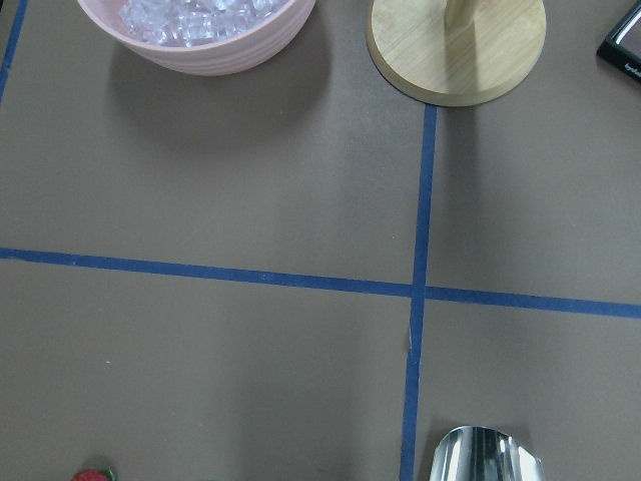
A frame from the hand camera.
<question>Calculate the distance from the point at x=200, y=189 to the point at x=277, y=71. (in metres)</question>
<answer>0.126</answer>
<question>What's the distance to the point at x=339, y=134 from the camera position? (in metres)</question>
<answer>0.395</answer>
<question>I want to know how far the point at x=298, y=134 is from the camera. (in metres)</question>
<answer>0.399</answer>
<question>Please report the distance between the lens and the point at x=330, y=58. (in metres)</question>
<answer>0.410</answer>
<question>Find the distance between the point at x=352, y=253 and the camera. (in metres)</question>
<answer>0.374</answer>
<question>Depth to the point at x=200, y=189, please. (in metres)</question>
<answer>0.397</answer>
